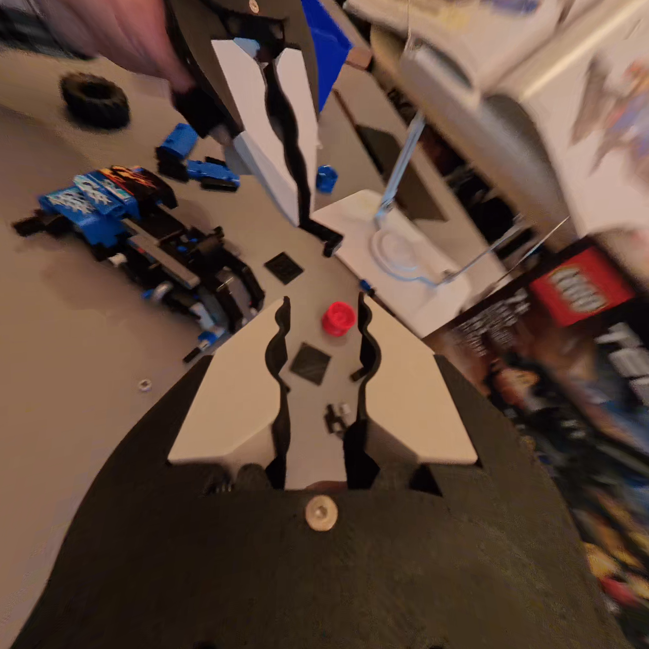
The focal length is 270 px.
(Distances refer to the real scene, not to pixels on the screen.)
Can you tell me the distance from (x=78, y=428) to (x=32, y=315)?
0.294 feet

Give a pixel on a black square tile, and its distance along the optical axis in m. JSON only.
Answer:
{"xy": [311, 363], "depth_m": 0.258}

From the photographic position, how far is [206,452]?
6.3 centimetres

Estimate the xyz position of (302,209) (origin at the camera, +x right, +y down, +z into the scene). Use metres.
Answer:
(-0.016, -0.085, 0.200)

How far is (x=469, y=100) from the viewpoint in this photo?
0.704ft

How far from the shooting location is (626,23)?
18.2 centimetres

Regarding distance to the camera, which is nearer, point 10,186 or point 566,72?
point 566,72

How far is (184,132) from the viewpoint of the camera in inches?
12.81

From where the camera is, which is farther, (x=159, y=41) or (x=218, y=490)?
(x=159, y=41)

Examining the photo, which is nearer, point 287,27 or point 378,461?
point 378,461

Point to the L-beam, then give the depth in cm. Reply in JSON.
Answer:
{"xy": [325, 237], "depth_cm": 19.6}

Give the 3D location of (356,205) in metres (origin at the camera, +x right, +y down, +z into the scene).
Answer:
(0.048, -0.177, 0.404)

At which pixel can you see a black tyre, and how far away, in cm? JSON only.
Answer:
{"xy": [95, 100], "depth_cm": 27.3}

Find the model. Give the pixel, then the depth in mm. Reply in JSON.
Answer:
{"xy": [147, 239], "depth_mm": 188}

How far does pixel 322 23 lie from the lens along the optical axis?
0.463 m

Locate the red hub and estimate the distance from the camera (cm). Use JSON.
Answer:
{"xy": [339, 317], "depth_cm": 28.3}

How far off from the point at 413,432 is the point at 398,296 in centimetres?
29.6

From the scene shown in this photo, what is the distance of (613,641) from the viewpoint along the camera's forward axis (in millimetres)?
40

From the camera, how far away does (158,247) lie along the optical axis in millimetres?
188

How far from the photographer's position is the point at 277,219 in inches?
13.13

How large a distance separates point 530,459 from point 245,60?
0.728 ft

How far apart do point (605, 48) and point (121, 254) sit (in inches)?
14.38
